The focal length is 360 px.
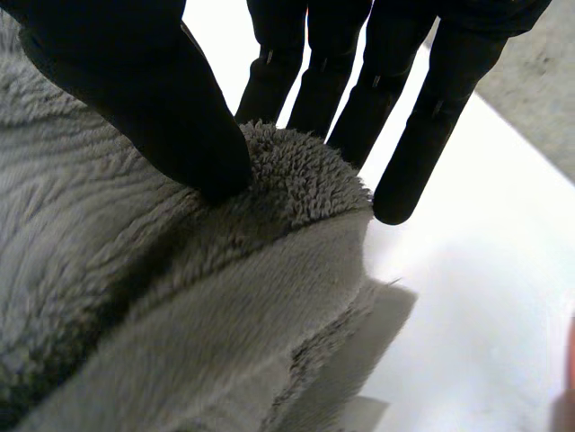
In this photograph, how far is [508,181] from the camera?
1.152 ft

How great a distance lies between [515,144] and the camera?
1.431 feet

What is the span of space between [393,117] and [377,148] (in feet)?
0.20

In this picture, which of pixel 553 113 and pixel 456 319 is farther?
pixel 553 113

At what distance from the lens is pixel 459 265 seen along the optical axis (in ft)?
0.75

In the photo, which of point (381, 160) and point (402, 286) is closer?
point (402, 286)

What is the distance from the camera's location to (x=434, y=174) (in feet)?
0.94

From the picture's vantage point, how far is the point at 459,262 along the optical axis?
230 millimetres

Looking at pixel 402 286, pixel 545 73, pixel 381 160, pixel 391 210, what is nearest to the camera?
pixel 391 210

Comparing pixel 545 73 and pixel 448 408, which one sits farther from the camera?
pixel 545 73

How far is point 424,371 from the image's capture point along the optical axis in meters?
0.17

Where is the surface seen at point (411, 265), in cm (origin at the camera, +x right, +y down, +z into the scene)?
(7.5, 3.1, 20.8)

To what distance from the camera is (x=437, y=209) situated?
0.843 feet

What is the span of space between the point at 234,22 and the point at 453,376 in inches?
11.65

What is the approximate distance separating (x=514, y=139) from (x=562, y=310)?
0.895 feet

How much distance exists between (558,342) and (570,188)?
0.29m

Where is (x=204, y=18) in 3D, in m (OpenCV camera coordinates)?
(-0.063, -0.152, 0.275)

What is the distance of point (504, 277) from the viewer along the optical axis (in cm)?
24.2

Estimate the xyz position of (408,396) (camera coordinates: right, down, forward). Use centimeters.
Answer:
(5.5, 8.1, 15.6)

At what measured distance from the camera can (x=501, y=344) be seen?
0.661ft

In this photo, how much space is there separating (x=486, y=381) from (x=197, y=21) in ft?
0.99

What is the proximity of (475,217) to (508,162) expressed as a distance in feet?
0.52

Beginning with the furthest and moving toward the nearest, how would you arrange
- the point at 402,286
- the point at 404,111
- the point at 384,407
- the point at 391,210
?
1. the point at 404,111
2. the point at 402,286
3. the point at 384,407
4. the point at 391,210
